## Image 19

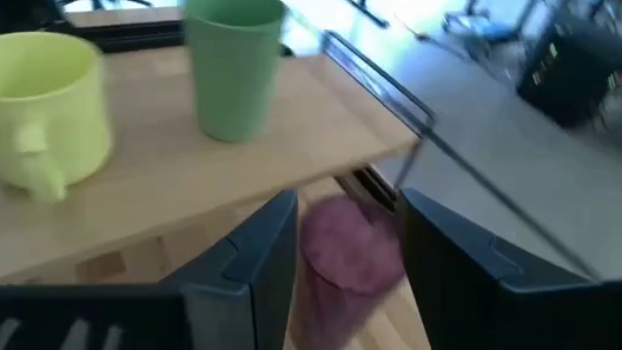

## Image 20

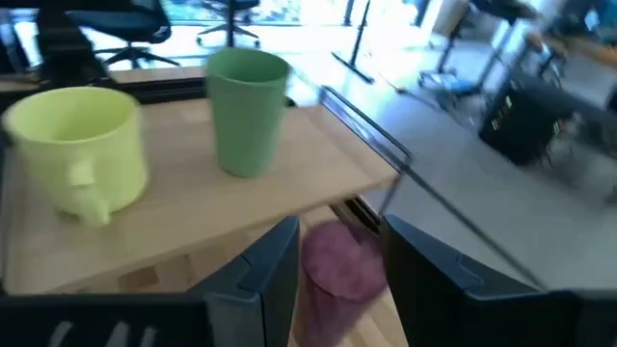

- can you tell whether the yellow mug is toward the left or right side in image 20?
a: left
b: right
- a: left
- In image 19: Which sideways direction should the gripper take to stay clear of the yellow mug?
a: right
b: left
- a: right
